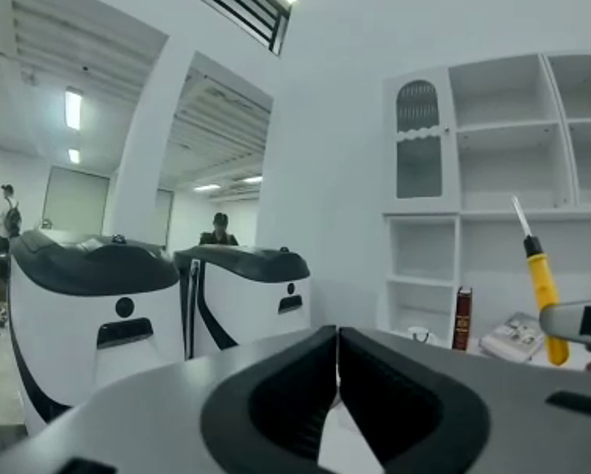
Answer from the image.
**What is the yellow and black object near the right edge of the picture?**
It is a screwdriver with a yellow and black handle.

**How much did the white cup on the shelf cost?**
I can't tell the cup's price from the photo.

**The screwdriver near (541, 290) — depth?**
13.3 cm

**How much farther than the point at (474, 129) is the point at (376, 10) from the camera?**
56.7 cm

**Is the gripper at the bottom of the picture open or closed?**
It looks closed.

